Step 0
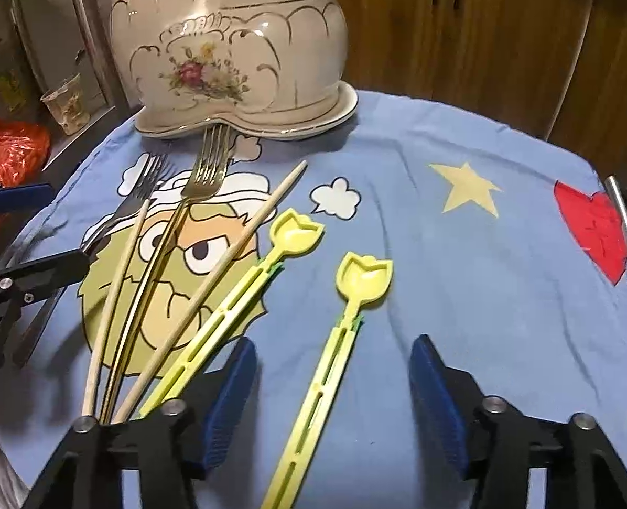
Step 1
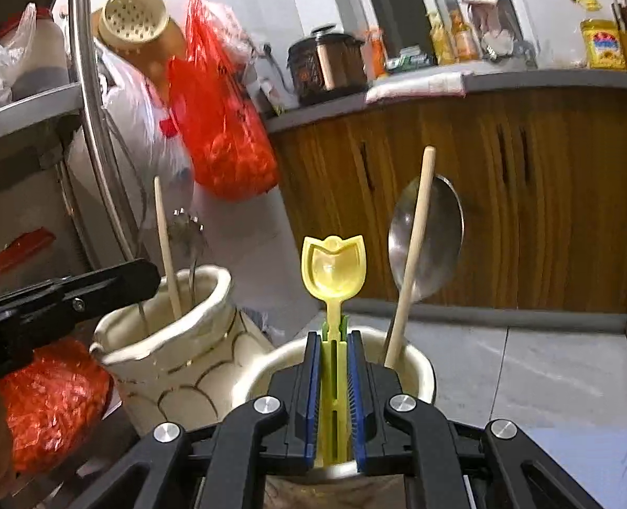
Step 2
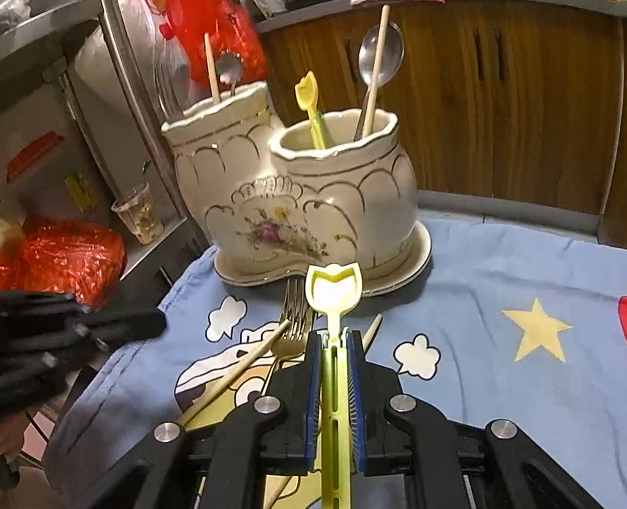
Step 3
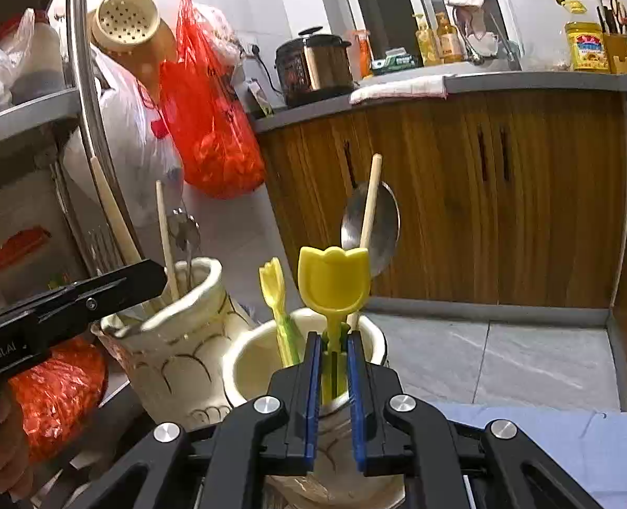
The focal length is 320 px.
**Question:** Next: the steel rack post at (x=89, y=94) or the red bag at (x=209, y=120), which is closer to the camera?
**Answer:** The steel rack post is the nearer one.

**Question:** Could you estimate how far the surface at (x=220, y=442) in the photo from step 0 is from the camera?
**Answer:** Approximately 7.4 cm.

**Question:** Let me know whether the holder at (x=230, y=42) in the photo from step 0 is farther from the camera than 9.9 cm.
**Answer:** yes

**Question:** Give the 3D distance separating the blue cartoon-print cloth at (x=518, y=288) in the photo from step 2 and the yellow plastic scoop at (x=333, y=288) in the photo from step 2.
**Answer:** Around 14.5 cm, point to point.

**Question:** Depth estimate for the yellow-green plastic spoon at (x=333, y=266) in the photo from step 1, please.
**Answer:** 13.7 cm.

